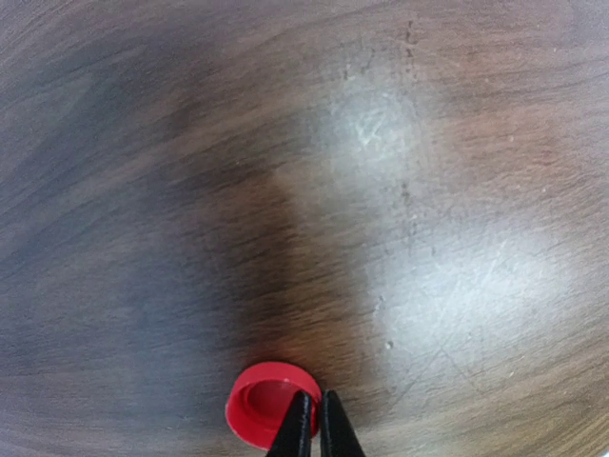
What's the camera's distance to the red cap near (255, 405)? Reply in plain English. The camera is separated from the red cap near (255, 405) by 10 cm.
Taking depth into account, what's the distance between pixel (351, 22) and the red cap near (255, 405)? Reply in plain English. The distance from pixel (351, 22) to the red cap near (255, 405) is 13 cm.
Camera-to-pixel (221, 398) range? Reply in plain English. From the viewpoint of this photo, pixel (221, 398) is 10 cm away.
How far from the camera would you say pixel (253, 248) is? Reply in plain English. The camera sees pixel (253, 248) at a depth of 9 cm.
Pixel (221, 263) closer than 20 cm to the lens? yep
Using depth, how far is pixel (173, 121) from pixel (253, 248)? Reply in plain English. The straight-line distance between pixel (173, 121) and pixel (253, 248) is 5 cm.
